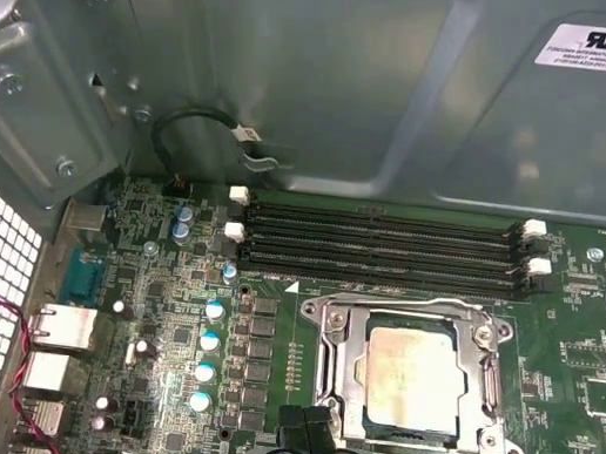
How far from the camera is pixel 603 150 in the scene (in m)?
0.203

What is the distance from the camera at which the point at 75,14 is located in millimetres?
141

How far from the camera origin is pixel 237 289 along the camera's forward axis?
0.736 ft

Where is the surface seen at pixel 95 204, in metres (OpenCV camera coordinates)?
(-0.105, -0.011, 0.229)

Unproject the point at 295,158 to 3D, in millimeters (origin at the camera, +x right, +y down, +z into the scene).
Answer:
(-4, -33, 231)

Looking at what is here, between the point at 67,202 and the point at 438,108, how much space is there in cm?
16.3

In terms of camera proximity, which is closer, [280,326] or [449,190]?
[280,326]

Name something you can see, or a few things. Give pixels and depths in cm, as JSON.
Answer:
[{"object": "cpu cover", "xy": [345, 334], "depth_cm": 21.5}]

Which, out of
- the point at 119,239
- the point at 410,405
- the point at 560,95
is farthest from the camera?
the point at 119,239

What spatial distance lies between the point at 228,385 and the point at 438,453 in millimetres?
95

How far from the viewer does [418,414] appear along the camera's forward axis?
20.0 cm

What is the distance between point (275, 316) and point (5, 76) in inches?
5.67

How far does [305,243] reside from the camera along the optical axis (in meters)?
0.236

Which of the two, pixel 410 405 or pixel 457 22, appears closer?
pixel 457 22

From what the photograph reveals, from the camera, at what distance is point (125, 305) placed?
206mm

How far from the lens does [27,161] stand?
0.512 feet

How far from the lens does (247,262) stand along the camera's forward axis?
225mm

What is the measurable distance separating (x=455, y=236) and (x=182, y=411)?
6.23 inches
